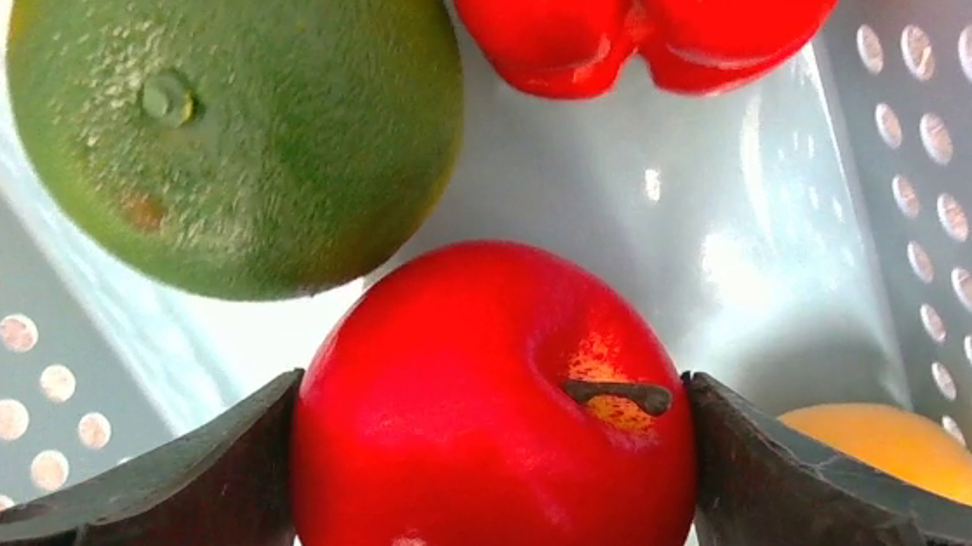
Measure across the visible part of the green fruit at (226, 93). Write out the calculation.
Actual size ≈ 7.1 cm
Endpoints: (9, 93), (463, 93)
Size in the image = 463 − 9 = 454 px
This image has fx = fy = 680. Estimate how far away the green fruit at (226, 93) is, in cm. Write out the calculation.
Depth = focal length × actual size / size in the image = 680 × 7.1 / 454 = 10.6 cm
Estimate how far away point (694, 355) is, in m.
0.172
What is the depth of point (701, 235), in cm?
15.9
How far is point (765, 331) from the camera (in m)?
0.168
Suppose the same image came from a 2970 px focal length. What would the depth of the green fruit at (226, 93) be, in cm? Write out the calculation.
Depth = focal length × actual size / size in the image = 2970 × 7.1 / 454 = 46.4 cm
